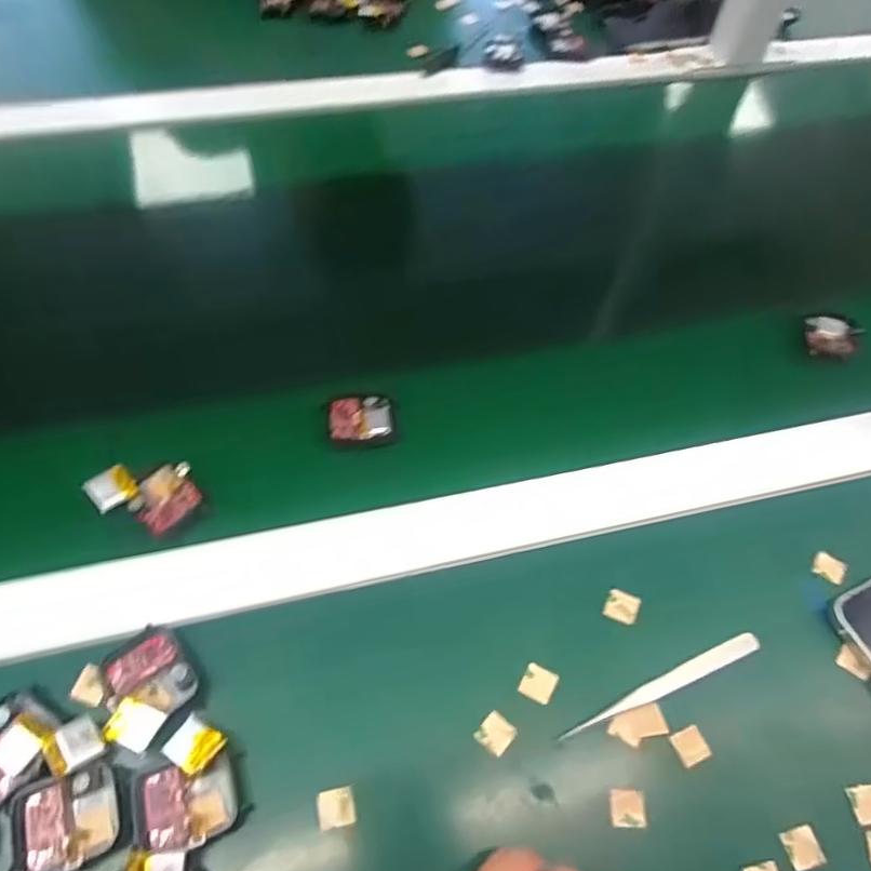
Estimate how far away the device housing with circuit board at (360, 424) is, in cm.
38.2
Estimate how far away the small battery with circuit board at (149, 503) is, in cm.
34.5
